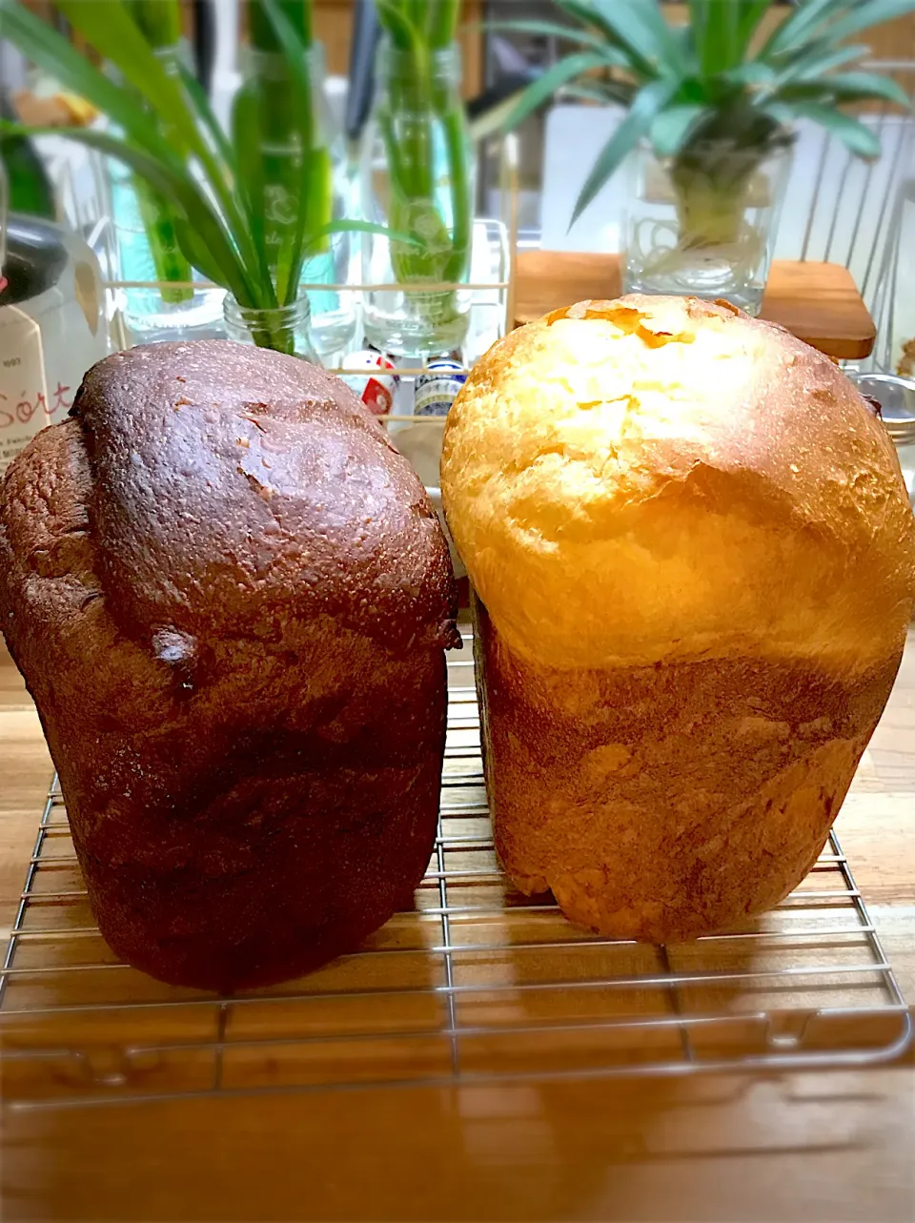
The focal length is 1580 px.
[request] The clear glass jar located at (x=416, y=202) less wide than 9cm?
Options: No | Yes
[reply] Yes
